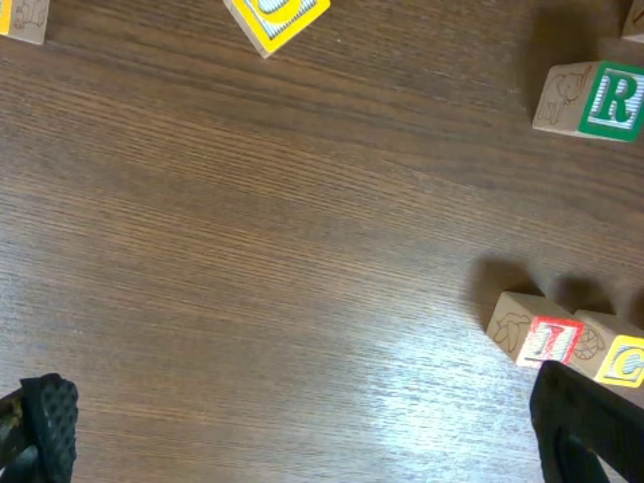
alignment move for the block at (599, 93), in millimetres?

133mm right / 48mm up.

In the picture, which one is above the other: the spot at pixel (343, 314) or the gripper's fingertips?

The spot at pixel (343, 314).

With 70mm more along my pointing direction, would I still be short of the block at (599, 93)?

Yes.

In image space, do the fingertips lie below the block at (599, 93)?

Yes.

